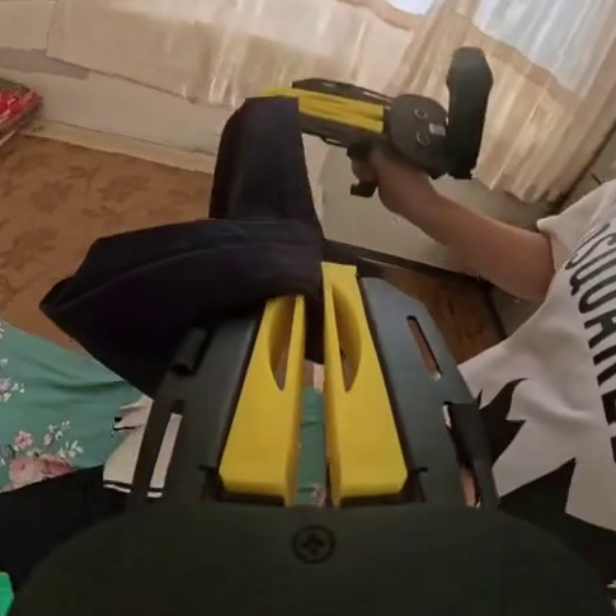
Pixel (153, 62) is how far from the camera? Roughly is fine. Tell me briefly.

Roughly 1.6 metres from the viewpoint.

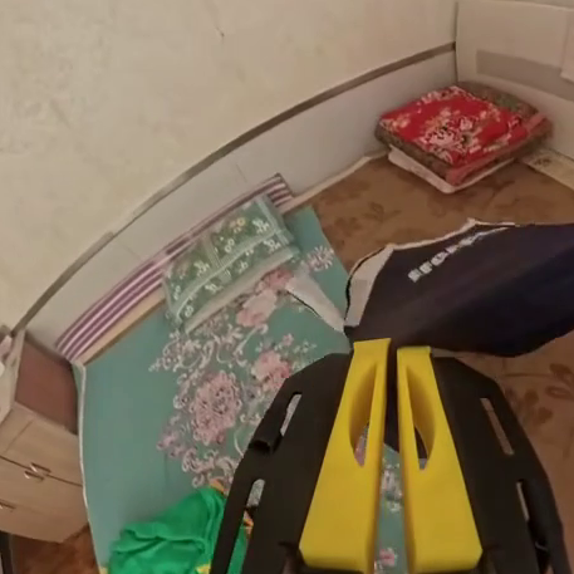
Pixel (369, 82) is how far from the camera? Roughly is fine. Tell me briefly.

Roughly 1.9 metres from the viewpoint.

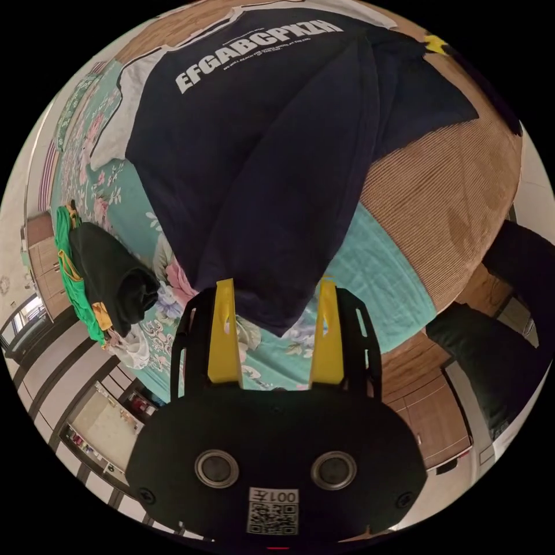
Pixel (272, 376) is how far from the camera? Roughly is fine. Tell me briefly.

Roughly 0.3 metres from the viewpoint.

